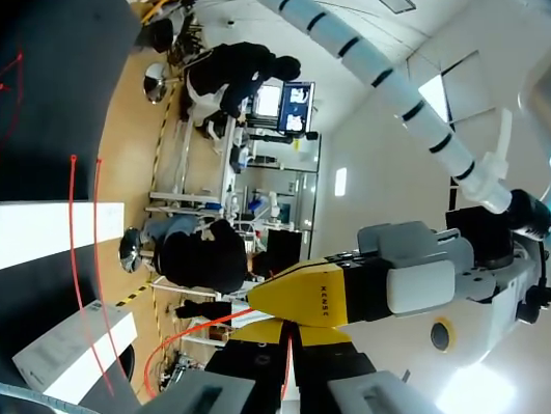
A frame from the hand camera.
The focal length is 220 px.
Question: Tell me whether pixel (403, 183) is closer to the camera than pixel (417, 218).
Answer: no

Question: Between pixel (287, 161) and pixel (434, 216), which is further from where the shot was taken?
Answer: Between pixel (287, 161) and pixel (434, 216), the one that lies farther from the camera is pixel (287, 161).

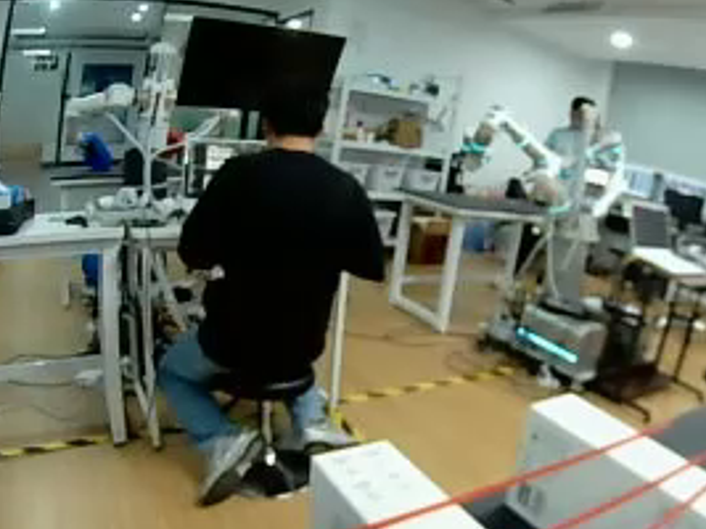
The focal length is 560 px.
Question: Tell me whether pixel (540, 392) is closer to the camera than pixel (371, 271).
Answer: no

Question: Between pixel (612, 3) and pixel (593, 482), which is further from where the shot was taken?
Answer: Between pixel (612, 3) and pixel (593, 482), the one that lies farther from the camera is pixel (612, 3).

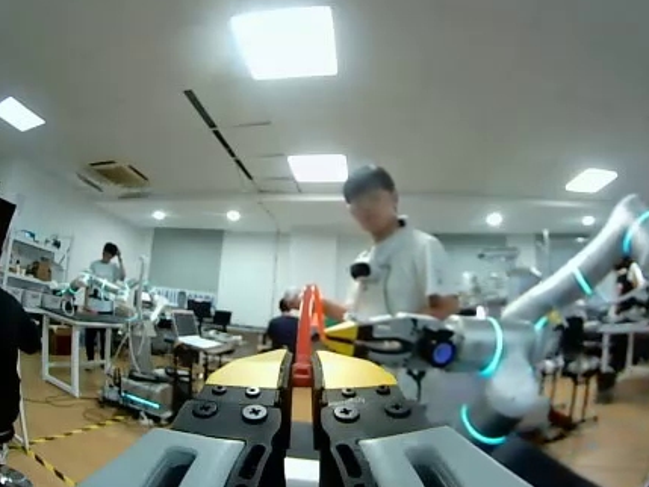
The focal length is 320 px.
Question: Tell me whether pixel (319, 47) is closer to the camera than pixel (185, 241).
Answer: yes

Question: Between pixel (498, 256) and pixel (223, 153), which is further from where the shot was taken?
Answer: Between pixel (498, 256) and pixel (223, 153), the one that lies farther from the camera is pixel (223, 153).

